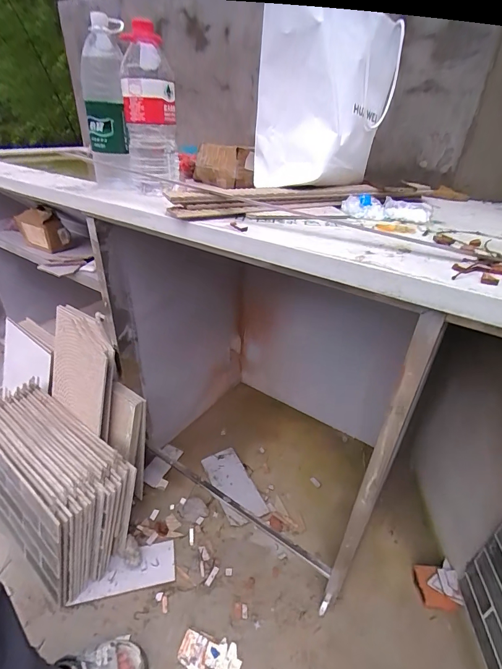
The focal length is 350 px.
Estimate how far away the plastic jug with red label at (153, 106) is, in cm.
81.7
